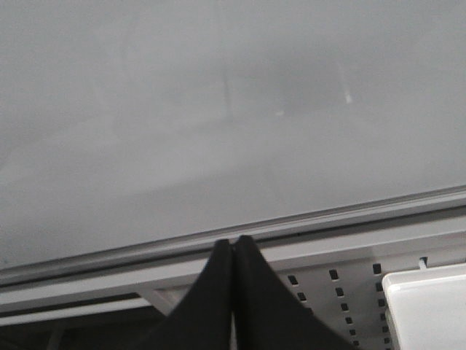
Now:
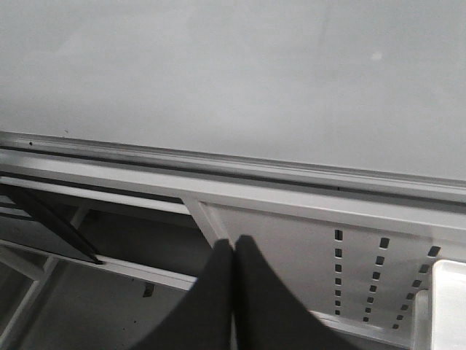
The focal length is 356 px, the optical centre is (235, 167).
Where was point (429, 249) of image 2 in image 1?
[372, 267]
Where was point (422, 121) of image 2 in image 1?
[305, 165]
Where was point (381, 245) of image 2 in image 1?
[332, 277]
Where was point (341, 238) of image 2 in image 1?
[296, 282]
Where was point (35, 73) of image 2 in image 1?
out of view
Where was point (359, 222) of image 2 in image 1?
[302, 263]
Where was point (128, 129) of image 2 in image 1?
[62, 243]
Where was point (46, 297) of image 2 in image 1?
out of view
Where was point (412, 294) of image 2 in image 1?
[383, 314]
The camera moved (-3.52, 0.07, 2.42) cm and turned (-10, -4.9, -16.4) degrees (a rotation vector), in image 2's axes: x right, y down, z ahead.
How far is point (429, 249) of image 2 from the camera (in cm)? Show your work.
Same point in image 1: (372, 267)
Lens distortion: small
Corrected for the turn = (372, 267) rotated by (10, 4.9, 16.4) degrees = (376, 244)
Parallax in x = 376 − 429 = -53 px
Pixels from centre = 376 − 235 = 141 px
Depth = (focal length × move right − pixels from centre × move ahead) / parallax = (356 × (-3.52) − 141 × 2.42) / (-53) = (-1253.12 − 341.22) / (-53) = -1594.34 / (-53) = 30.1 cm
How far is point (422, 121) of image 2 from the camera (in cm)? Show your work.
Same point in image 1: (305, 165)
Lens distortion: small
Corrected for the turn = (305, 165) rotated by (10, 4.9, 16.4) degrees = (345, 127)
Parallax in x = 345 − 422 = -77 px
Pixels from centre = 345 − 235 = 110 px
Depth = (focal length × move right − pixels from centre × move ahead) / parallax = (356 × (-3.52) − 110 × 2.42) / (-77) = (-1253.12 − 266.2) / (-77) = -1519.32 / (-77) = 19.7 cm
